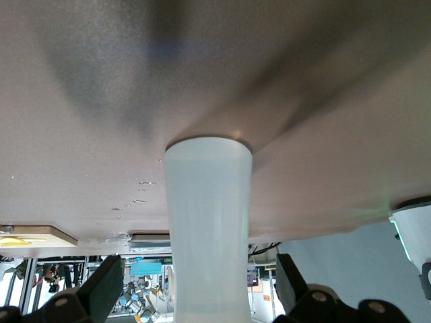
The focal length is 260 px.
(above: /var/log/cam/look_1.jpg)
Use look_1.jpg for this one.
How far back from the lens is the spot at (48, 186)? 0.276 metres.
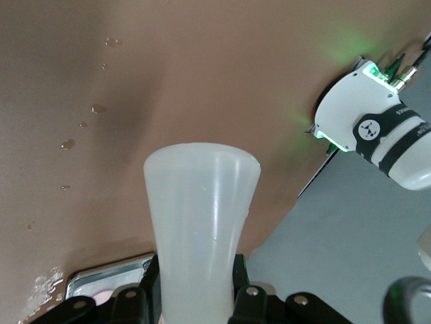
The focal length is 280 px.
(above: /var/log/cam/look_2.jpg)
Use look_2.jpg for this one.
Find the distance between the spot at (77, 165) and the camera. 0.380 metres.
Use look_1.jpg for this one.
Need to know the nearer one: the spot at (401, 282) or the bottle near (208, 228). The bottle near (208, 228).
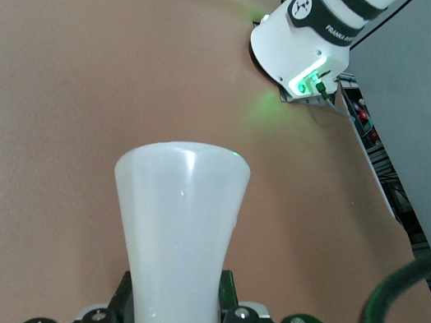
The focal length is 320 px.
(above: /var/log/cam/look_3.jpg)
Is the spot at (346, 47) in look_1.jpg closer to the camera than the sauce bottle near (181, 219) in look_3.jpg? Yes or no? Yes.
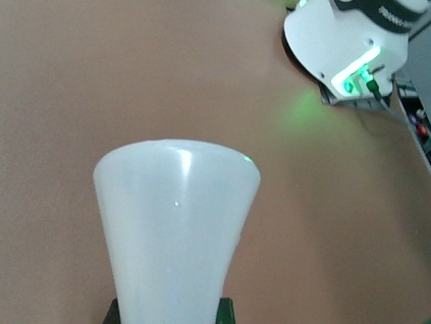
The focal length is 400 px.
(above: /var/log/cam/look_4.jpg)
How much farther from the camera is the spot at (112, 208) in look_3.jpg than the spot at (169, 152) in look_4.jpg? 0.177 metres.
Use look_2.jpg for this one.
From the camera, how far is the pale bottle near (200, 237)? 0.149 metres.
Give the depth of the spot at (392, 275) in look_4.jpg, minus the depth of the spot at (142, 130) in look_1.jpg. 0.319 metres.
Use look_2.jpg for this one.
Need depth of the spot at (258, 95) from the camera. 0.468 metres.
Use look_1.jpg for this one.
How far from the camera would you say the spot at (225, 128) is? 0.173 metres.
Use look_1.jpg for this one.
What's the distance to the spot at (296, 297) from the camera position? 0.113 metres.
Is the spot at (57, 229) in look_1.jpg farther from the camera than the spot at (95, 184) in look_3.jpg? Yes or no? Yes.
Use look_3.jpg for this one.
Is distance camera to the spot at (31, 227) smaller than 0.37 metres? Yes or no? Yes.
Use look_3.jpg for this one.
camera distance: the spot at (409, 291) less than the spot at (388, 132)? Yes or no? Yes.
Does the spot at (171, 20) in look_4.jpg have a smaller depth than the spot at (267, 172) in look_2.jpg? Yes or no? Yes.
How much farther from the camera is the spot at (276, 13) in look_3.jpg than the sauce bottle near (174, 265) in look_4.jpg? 0.417 metres.
